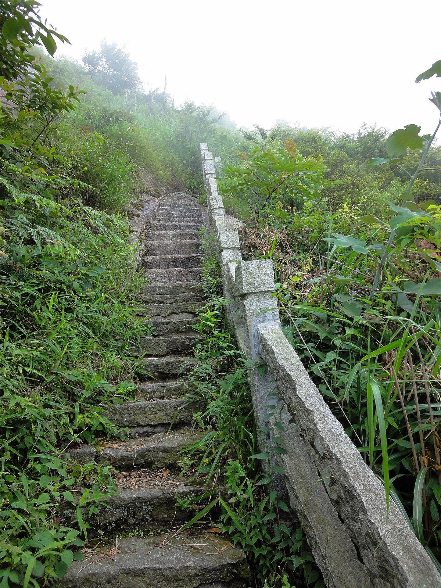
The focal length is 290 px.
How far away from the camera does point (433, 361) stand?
1381mm

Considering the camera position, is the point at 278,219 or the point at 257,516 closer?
the point at 257,516

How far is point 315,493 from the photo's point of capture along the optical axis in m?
1.28

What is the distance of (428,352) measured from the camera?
150 cm

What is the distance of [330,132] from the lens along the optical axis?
7559 mm

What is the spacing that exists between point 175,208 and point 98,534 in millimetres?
5580

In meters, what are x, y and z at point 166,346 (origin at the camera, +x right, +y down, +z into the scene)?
(-0.55, 0.53, 2.95)

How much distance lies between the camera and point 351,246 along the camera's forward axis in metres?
1.63

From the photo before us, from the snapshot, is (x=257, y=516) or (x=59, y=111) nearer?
(x=257, y=516)

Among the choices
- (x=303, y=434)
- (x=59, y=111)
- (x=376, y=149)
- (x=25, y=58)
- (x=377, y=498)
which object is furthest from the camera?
(x=376, y=149)

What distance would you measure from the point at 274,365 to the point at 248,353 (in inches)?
16.4

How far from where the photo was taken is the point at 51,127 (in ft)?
9.62

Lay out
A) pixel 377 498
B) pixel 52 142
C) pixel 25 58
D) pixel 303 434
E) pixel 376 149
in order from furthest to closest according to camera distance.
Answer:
1. pixel 376 149
2. pixel 52 142
3. pixel 25 58
4. pixel 303 434
5. pixel 377 498

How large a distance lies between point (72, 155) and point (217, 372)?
3.15m

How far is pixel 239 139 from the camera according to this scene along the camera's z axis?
34.8 ft

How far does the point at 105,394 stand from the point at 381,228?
2.38 meters

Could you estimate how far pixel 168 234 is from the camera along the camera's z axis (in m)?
4.99

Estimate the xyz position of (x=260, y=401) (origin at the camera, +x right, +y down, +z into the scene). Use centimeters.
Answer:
(24, 65, 174)

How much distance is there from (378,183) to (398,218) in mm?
4195

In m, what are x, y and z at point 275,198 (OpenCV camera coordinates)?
(0.67, -1.17, 3.52)

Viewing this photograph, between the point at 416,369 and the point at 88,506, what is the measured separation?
6.52 feet

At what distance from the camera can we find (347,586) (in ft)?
3.30

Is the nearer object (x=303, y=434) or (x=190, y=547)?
(x=303, y=434)
